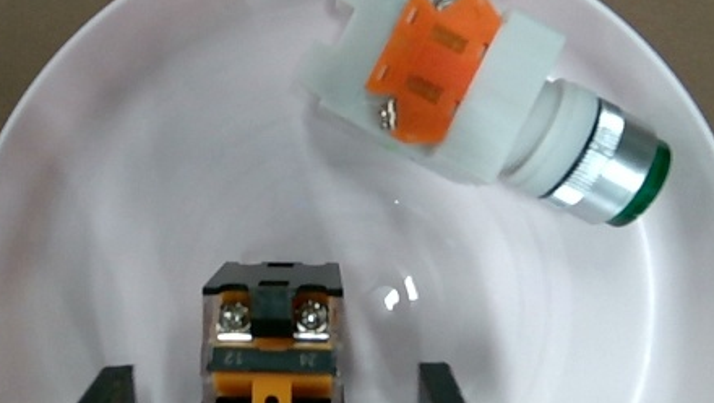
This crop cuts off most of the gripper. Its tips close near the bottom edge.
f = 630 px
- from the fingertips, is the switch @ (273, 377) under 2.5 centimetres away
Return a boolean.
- False
